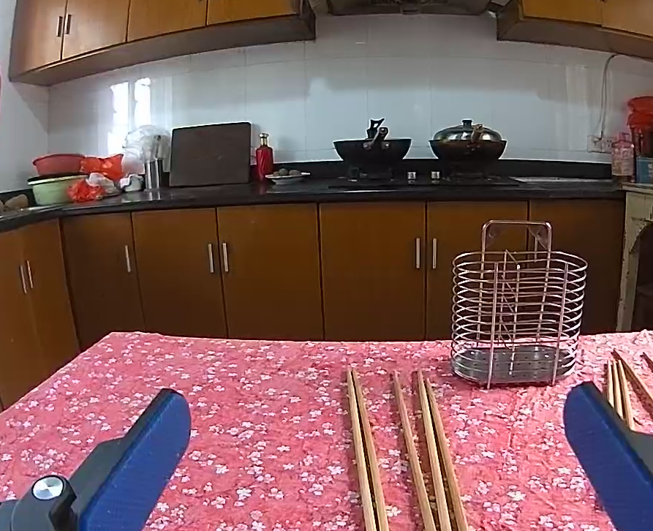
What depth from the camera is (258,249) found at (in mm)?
1662

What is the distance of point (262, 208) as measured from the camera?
162.6 cm

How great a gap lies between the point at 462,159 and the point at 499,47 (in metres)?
0.730

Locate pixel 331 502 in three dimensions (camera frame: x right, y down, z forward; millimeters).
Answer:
(0, 176, 303)

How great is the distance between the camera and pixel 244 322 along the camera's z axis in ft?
5.703

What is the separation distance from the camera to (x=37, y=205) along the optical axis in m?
2.054

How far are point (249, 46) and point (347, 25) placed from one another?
0.500 metres

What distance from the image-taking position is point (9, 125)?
76.25 inches

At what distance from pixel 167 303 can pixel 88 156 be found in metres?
1.178

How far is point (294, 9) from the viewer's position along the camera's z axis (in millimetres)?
1641

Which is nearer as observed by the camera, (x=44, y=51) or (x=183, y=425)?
(x=183, y=425)

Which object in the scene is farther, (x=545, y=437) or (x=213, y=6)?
(x=213, y=6)

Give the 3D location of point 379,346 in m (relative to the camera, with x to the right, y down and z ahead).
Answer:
(0.069, 0.107, 0.587)

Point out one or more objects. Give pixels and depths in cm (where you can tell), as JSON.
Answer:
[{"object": "wire utensil holder", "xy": [517, 324]}, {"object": "red floral cloth", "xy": [248, 516], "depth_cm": 28.9}]

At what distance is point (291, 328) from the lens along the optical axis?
1.724 meters

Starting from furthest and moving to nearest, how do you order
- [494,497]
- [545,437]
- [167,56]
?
1. [167,56]
2. [545,437]
3. [494,497]

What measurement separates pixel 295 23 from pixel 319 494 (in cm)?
190.0

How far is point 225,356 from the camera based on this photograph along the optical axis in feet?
1.870
